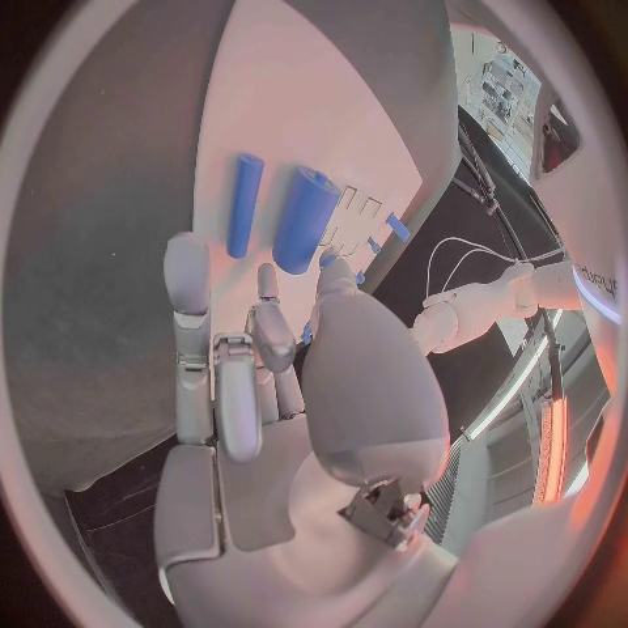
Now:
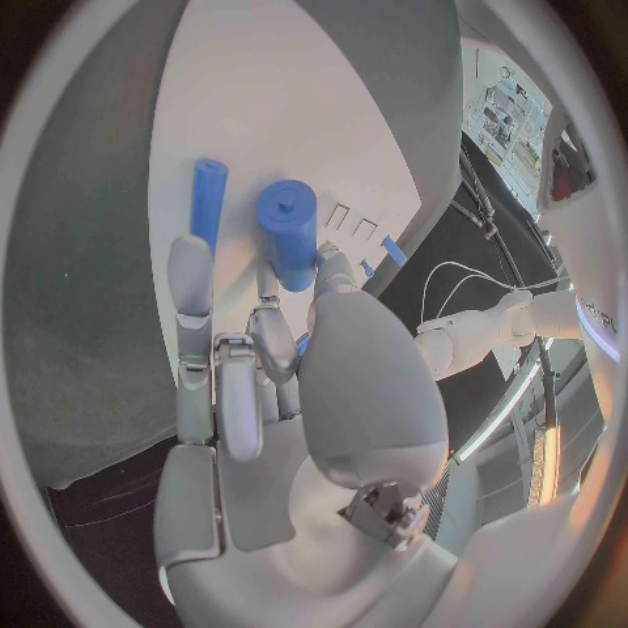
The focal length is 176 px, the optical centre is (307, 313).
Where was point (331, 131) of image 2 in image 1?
[341, 126]
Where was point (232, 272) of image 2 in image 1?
[260, 250]
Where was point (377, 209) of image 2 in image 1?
[381, 190]
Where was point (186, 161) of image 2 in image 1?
[229, 156]
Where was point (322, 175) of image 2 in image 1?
[334, 163]
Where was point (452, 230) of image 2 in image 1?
[454, 206]
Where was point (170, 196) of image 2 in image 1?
[215, 185]
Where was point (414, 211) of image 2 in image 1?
[415, 189]
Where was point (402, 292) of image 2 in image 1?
[408, 267]
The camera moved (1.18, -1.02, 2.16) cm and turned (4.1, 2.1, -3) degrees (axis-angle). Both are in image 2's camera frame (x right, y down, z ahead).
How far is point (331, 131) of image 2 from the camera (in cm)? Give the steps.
Same point in image 1: (341, 126)
Lens distortion: too large to triangulate
Estimated depth ≈ 8.5 cm
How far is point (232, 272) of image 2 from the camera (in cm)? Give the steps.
Same point in image 1: (260, 250)
Lens distortion: too large to triangulate
Estimated depth ≈ 11.8 cm
